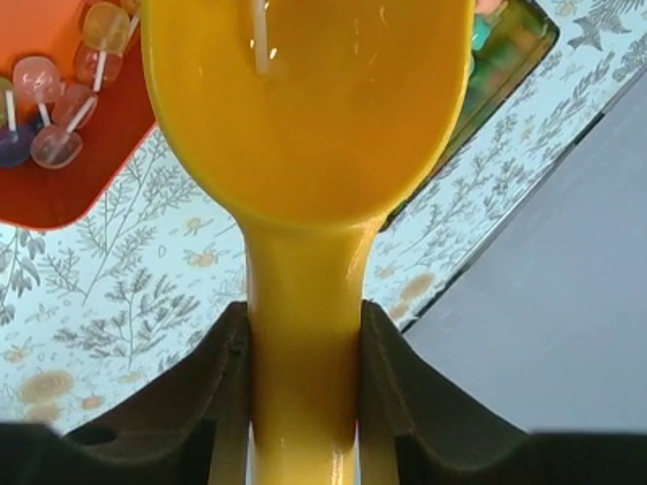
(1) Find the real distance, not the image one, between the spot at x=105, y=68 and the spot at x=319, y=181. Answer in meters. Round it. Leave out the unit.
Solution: 0.21
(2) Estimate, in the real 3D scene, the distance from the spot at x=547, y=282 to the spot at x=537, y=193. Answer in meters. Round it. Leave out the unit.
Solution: 0.09
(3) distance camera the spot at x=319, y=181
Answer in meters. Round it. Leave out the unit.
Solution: 0.11
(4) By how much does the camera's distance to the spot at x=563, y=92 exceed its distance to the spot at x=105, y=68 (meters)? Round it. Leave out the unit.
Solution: 0.23
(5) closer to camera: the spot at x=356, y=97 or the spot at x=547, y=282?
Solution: spot at x=356, y=97
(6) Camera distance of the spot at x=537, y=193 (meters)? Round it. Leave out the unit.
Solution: 0.65
